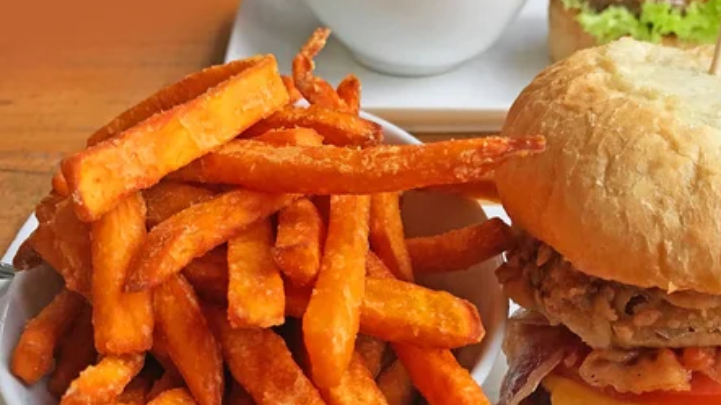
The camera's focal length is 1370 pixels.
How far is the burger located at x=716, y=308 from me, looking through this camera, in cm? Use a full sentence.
From where the picture was taken, the burger located at x=716, y=308 is about 32.0 centimetres away.
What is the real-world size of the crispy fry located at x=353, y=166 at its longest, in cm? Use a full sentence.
The overall length of the crispy fry located at x=353, y=166 works out to 8.3 centimetres.
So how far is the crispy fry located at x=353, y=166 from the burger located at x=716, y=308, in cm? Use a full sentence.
Measured in 3D, the distance from the crispy fry located at x=353, y=166 to the burger located at x=716, y=308 is 9.0 centimetres.
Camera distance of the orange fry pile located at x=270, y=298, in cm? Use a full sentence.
Along the camera's viewing axis, the orange fry pile located at x=270, y=298 is 29.3 centimetres out.
